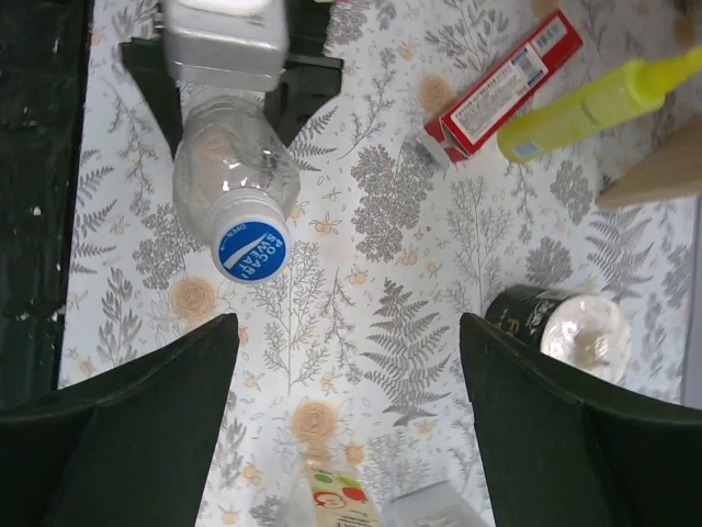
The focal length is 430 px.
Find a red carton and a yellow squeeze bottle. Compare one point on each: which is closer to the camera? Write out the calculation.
Red carton: at (474, 118), depth ≈ 42.8 cm
Yellow squeeze bottle: at (630, 92), depth ≈ 31.9 cm
Depths: 31.9 < 42.8
Closer: yellow squeeze bottle
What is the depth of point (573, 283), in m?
0.502
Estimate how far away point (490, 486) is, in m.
0.116
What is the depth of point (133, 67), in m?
0.188
